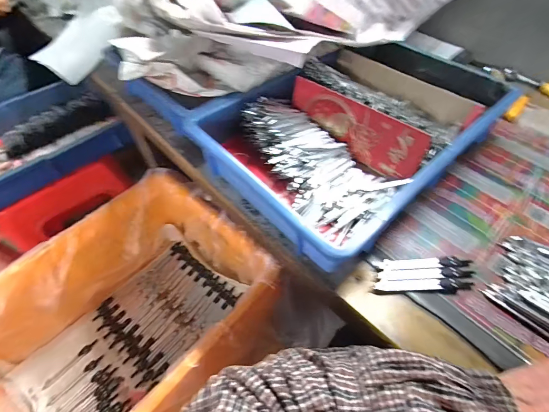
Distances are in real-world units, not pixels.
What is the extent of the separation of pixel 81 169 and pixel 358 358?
2.389 feet

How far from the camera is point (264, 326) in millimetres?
510

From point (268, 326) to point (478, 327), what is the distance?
320 mm

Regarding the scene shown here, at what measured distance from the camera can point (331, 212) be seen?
1.265ft

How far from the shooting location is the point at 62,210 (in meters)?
0.704

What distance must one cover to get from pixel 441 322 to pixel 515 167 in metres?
0.321

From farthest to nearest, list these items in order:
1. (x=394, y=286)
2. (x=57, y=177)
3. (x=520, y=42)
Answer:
1. (x=57, y=177)
2. (x=520, y=42)
3. (x=394, y=286)

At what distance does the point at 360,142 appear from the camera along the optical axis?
0.443 meters

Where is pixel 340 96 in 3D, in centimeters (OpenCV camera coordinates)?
(10.0, -16.6, 44.5)

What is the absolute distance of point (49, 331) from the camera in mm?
568

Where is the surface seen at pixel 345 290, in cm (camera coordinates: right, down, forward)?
(8.6, 10.1, 35.2)

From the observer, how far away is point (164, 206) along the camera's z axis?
64.3cm

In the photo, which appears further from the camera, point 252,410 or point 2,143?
point 2,143

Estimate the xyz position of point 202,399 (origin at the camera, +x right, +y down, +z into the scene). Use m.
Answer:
(-0.057, 0.151, 0.229)

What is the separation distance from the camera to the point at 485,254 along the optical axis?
0.363m

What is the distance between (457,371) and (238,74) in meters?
0.456

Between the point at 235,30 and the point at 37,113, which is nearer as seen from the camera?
the point at 235,30

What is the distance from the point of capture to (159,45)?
41.5 cm

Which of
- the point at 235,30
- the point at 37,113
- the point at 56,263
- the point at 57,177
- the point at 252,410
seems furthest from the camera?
the point at 37,113

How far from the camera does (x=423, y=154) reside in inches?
15.47

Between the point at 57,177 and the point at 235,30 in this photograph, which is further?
the point at 57,177

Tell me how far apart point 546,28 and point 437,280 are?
22.35 inches

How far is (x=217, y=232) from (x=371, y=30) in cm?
44.8
